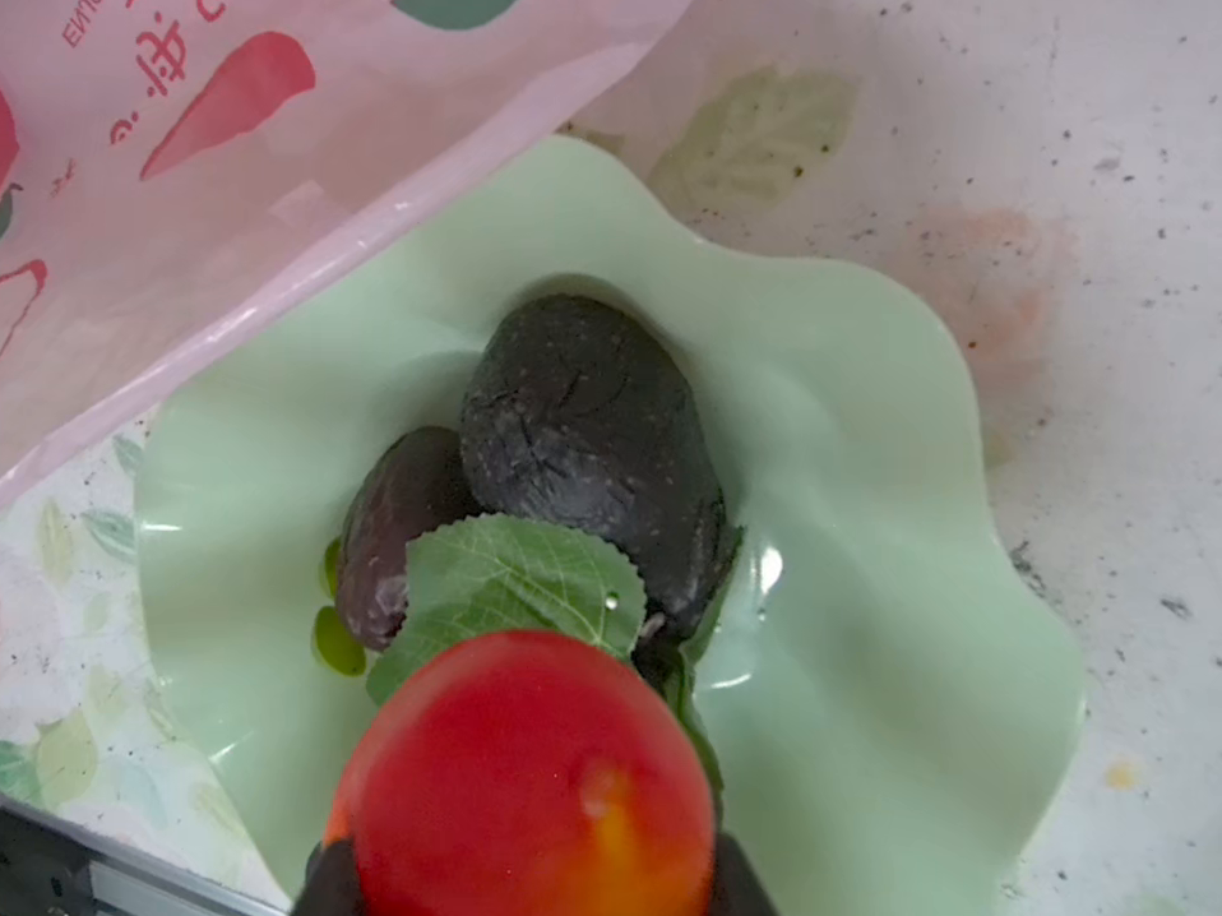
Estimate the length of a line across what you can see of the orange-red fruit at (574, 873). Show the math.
Actual size ≈ 3.4 cm
Edges: (359, 873), (711, 873)
Apparent size = 711 − 359 = 352 px
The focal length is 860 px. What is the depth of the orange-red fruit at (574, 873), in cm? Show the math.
Depth = focal length × actual size / apparent size = 860 × 3.4 / 352 = 8.3 cm
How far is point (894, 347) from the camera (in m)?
0.159
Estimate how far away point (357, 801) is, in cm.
8.9
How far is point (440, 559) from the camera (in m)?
0.206
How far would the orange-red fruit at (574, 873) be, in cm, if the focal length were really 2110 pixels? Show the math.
Depth = focal length × actual size / apparent size = 2110 × 3.4 / 352 = 20.4 cm
